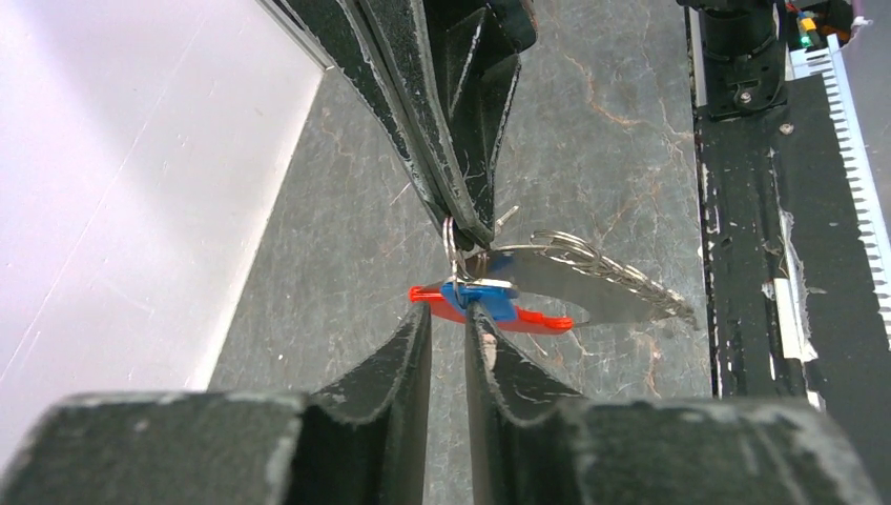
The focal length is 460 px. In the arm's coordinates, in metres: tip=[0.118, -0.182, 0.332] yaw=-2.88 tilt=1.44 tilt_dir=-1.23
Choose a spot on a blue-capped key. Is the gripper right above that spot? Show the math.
Blue-capped key: pixel (490, 303)
Going straight down, the gripper lands at: (446, 310)
Error right in the picture ~ 0.014 m
Error up in the picture ~ 0.001 m
Picture right, in the arm's axes = (cos(yaw), sin(yaw)) = (cos(-2.88), sin(-2.88)) = (-0.966, -0.259)
Picture up, in the arm's axes = (-sin(yaw), cos(yaw)) = (0.259, -0.966)
Move = error right * picture right + error up * picture up = 0.014 * (-0.966, -0.259) + 0.001 * (0.259, -0.966) = (-0.013, -0.005) m
Target = tip + move = (0.118, -0.182) + (-0.013, -0.005) = (0.105, -0.187) m
Length of the move = sqrt((-0.013)**2 + (-0.005)**2) = 0.014 m
Lined up (within 0.02 m)? 0.014 < 0.02, so yes
